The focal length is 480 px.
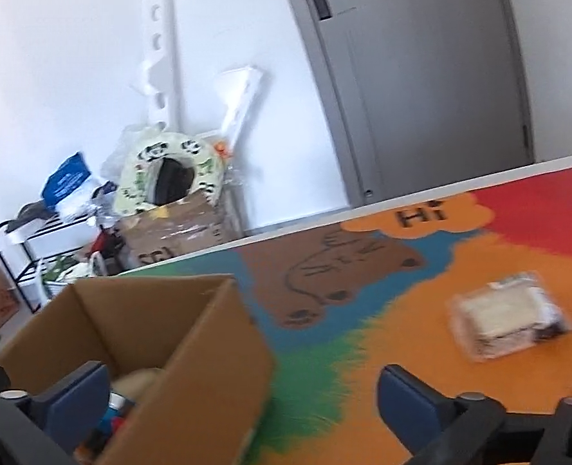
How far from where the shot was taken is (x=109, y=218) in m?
1.792

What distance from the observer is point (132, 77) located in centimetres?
184.8

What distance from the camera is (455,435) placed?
7.7 centimetres

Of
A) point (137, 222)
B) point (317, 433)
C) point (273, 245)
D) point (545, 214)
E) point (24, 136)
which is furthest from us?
point (24, 136)

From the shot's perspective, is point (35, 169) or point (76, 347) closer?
point (76, 347)

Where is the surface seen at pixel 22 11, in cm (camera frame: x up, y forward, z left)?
(97.7, 170.5, 111.3)

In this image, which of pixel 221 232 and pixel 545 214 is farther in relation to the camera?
pixel 221 232

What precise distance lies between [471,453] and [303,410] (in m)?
0.258

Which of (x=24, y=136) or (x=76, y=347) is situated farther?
(x=24, y=136)

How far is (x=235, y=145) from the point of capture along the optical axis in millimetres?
1963

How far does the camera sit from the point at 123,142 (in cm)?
168.0

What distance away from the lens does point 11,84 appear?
1.851 meters

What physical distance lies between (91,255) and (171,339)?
5.264 ft

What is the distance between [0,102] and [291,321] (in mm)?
2087

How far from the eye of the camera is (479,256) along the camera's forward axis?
41.3 centimetres

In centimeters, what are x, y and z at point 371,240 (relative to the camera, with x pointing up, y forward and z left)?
(-0.8, 49.5, -8.9)

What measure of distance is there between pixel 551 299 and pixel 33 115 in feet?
7.101

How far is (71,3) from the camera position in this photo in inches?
67.08

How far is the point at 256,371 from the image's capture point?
29.2 cm

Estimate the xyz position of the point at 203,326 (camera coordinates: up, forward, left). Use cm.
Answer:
(-5.1, 25.6, 4.4)

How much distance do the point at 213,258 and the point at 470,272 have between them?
0.298 m

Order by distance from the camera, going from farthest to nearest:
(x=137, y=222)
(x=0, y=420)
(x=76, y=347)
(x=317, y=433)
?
(x=137, y=222) > (x=76, y=347) > (x=317, y=433) > (x=0, y=420)

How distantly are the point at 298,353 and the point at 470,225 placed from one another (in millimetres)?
225
